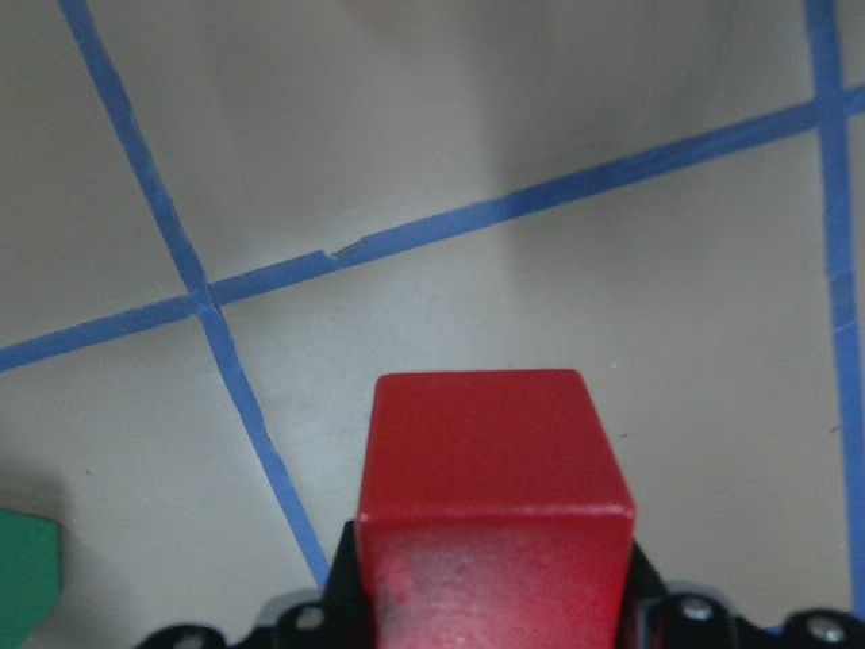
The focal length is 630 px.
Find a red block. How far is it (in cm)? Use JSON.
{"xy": [496, 510], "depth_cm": 11.0}
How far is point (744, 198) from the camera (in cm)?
23.4
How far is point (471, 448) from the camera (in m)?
0.124
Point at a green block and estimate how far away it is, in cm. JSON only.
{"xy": [29, 540], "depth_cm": 28.8}
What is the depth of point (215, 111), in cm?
23.3
